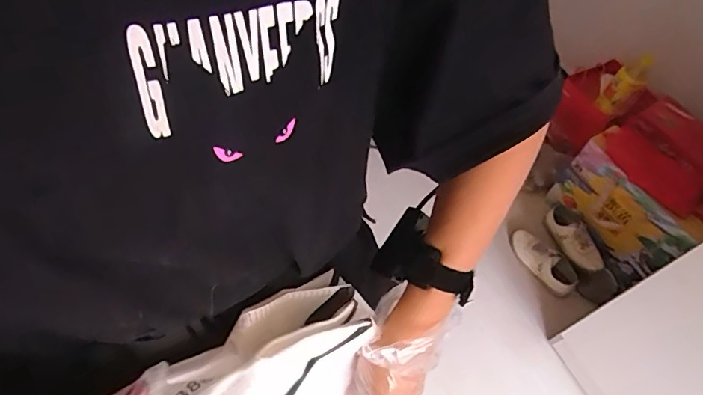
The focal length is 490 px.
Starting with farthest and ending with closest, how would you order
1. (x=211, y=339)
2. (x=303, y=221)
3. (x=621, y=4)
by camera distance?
(x=621, y=4), (x=211, y=339), (x=303, y=221)

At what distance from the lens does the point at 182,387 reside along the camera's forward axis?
329mm

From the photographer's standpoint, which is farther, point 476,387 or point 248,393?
point 476,387

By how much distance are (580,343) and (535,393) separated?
189 mm

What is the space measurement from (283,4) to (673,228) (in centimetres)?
125.5

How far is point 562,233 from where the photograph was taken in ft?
4.53

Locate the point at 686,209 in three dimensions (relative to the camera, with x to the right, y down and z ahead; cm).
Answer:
(79.4, 2.8, 115.6)

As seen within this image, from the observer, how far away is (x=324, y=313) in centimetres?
36.9

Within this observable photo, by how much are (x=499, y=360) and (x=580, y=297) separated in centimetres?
28.6

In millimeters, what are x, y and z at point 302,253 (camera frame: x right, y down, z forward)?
(-31, 35, 303)

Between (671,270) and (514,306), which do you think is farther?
(514,306)

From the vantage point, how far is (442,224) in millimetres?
393

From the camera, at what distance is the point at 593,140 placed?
1259 mm

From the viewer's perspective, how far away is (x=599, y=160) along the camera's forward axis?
123.9 centimetres

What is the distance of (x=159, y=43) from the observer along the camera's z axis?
180 mm

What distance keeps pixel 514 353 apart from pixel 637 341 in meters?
0.33

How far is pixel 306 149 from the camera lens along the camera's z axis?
0.790ft

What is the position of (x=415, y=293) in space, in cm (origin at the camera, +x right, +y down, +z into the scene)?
(5.4, 8.0, 40.8)

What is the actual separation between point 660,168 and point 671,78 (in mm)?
216

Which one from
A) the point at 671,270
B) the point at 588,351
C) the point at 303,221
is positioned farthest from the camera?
the point at 588,351

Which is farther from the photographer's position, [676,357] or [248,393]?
[676,357]

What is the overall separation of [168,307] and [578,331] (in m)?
1.12

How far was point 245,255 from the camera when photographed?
274 mm
